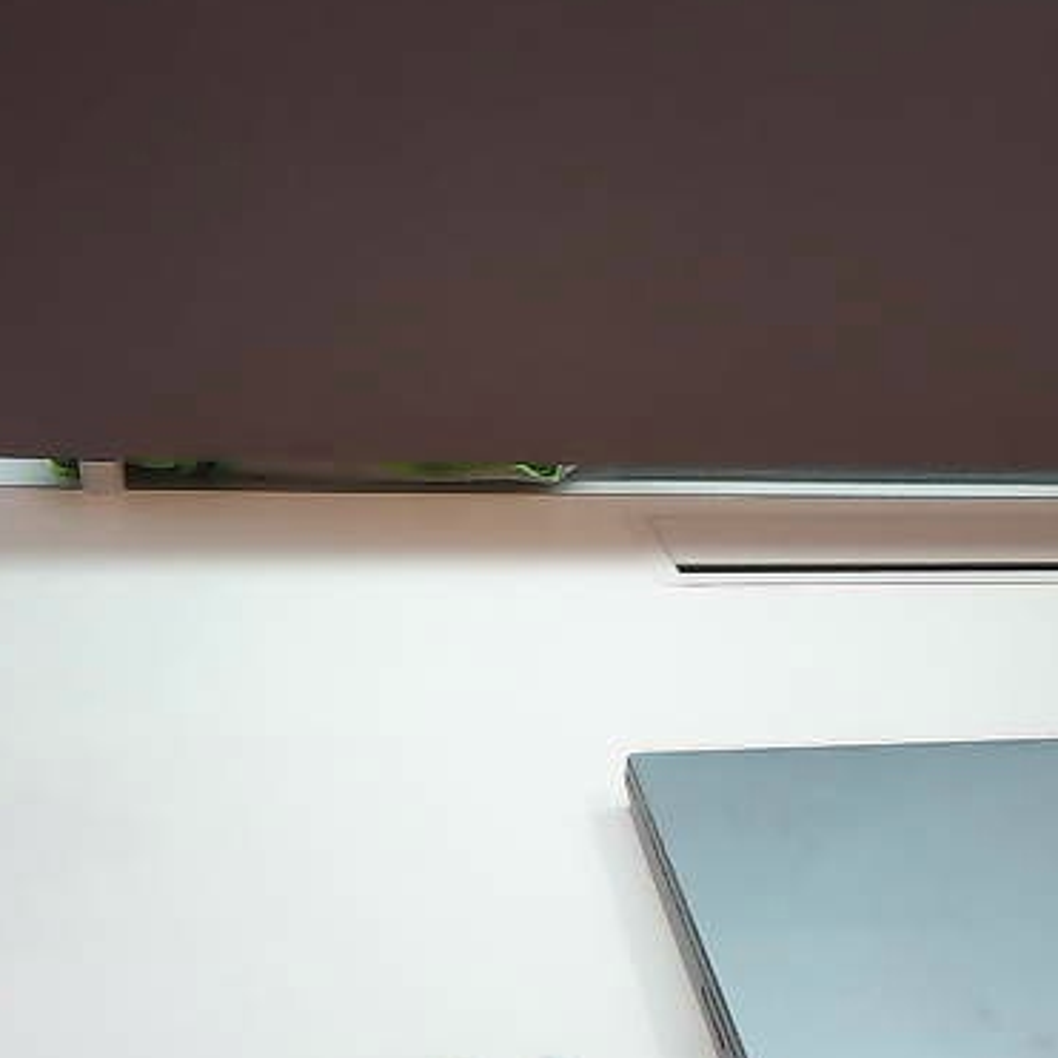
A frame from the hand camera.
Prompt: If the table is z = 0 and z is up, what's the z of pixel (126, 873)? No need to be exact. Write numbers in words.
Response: Zero centimetres

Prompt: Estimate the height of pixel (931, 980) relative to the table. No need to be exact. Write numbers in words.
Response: Two centimetres

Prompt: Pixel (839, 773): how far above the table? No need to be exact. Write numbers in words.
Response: Two centimetres

